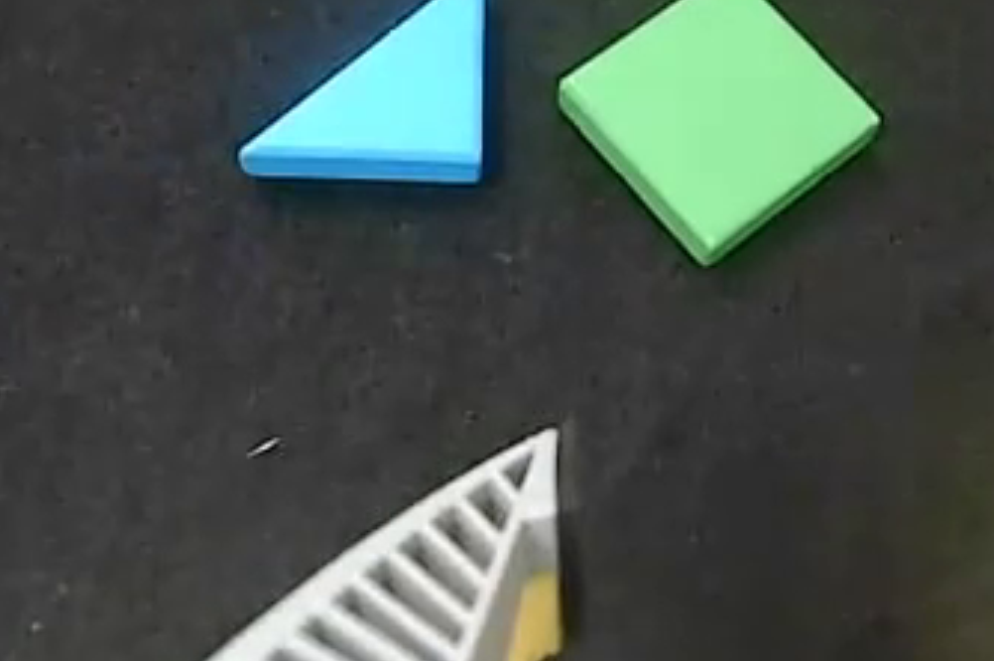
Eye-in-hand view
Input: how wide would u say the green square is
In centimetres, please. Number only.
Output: 3.5
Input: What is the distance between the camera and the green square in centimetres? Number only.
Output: 19.9
